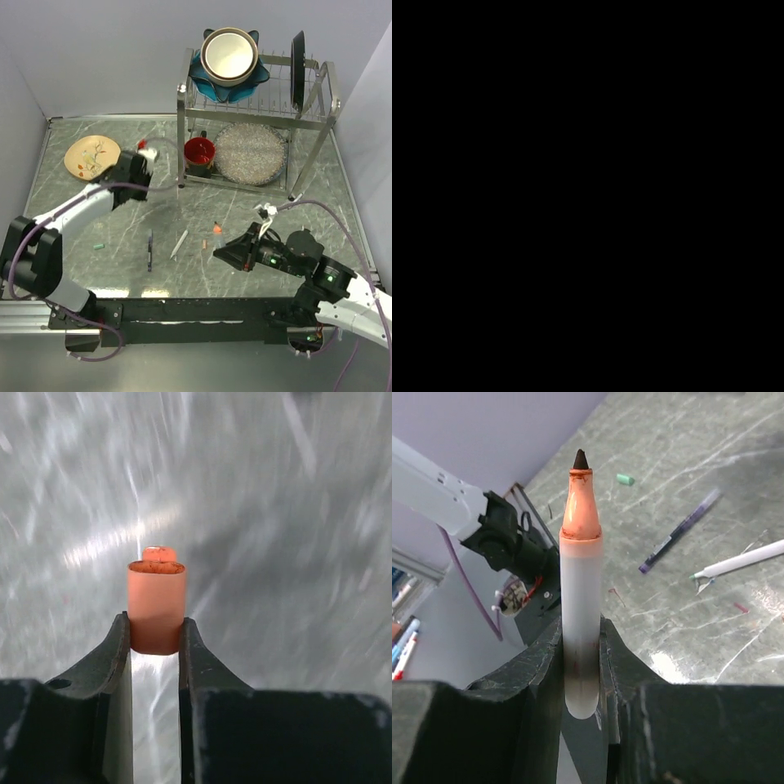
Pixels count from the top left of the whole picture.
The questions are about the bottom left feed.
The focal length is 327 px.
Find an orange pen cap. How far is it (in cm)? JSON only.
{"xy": [155, 596], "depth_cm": 12.8}
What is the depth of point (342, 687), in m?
0.227
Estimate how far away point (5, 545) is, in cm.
23.0
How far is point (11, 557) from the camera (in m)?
0.231
